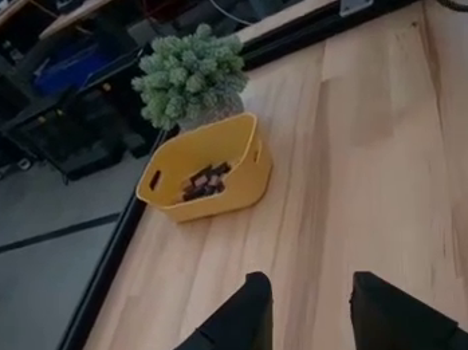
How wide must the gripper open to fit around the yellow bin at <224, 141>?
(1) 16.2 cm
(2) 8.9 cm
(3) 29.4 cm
1
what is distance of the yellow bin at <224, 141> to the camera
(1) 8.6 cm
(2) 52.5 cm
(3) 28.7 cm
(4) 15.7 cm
2
